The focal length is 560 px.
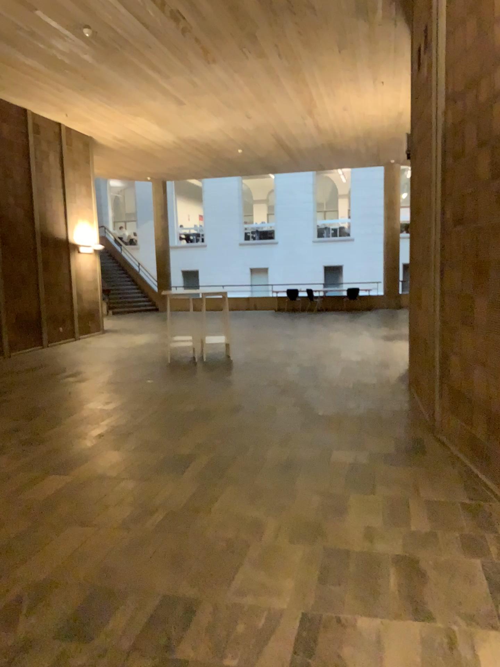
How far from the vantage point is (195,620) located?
2494 millimetres

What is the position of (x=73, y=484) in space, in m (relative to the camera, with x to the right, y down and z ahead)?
(-1.30, 1.12, 4.08)

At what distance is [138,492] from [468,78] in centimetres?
370

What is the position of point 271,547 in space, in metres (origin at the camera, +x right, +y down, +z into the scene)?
(0.11, 1.20, 3.11)

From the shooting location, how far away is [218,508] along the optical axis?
362 cm

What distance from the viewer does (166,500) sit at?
12.4 ft

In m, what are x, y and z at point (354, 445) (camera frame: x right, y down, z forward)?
(0.89, 0.98, 4.80)

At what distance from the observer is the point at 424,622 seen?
2.43 meters

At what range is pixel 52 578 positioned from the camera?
2879 millimetres

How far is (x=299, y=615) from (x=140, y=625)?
709mm

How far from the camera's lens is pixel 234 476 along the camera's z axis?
4152 millimetres

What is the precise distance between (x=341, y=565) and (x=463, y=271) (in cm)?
241

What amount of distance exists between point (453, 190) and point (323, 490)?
96.0 inches

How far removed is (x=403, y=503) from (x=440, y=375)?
59.1 inches

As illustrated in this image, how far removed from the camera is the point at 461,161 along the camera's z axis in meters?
4.10

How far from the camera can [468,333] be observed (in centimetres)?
413

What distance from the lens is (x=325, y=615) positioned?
2508 millimetres
